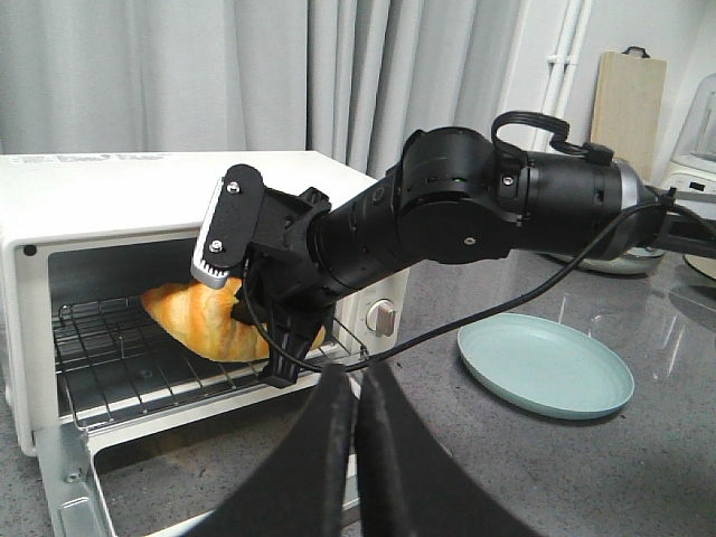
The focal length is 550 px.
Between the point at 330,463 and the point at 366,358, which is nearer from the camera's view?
the point at 330,463

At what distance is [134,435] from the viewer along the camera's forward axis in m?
0.426

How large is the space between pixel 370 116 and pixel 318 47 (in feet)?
0.467

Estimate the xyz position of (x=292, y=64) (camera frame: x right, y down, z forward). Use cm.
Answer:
(-9.0, -24.9, 75.7)

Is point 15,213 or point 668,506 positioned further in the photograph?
point 668,506

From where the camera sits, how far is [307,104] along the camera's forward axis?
0.801 meters

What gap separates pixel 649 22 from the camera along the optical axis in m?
1.165

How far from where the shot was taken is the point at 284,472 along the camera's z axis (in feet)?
0.238

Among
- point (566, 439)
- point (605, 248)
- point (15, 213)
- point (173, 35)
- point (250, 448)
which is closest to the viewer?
point (605, 248)

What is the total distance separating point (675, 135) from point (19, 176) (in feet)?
4.435

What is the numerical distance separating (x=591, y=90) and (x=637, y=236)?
96.7 centimetres

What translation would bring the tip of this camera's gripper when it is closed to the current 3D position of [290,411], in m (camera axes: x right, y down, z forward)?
(-0.065, 0.126, 0.416)

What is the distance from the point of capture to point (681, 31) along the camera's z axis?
1242 millimetres

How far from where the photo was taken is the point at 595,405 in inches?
23.90

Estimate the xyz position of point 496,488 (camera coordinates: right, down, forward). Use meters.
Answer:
(0.119, 0.210, 0.482)

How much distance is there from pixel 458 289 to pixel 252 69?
0.437m

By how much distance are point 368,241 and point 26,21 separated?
1.606ft

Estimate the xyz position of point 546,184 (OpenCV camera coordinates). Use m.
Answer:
(0.096, -0.032, 0.284)

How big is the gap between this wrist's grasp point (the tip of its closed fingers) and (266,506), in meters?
0.053

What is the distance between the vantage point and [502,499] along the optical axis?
0.471 metres

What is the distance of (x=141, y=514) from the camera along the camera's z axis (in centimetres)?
40.7

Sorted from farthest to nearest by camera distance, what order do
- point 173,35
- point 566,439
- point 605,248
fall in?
point 173,35, point 566,439, point 605,248

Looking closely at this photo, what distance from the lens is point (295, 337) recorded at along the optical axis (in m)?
0.375

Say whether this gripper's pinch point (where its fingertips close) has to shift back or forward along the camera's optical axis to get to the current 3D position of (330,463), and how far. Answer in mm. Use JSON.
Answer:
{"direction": "back", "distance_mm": 41}

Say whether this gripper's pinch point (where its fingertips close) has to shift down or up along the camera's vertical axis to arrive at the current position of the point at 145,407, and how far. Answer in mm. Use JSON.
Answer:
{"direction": "down", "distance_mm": 98}

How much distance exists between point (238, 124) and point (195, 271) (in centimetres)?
44.0

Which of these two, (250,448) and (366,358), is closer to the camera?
(250,448)
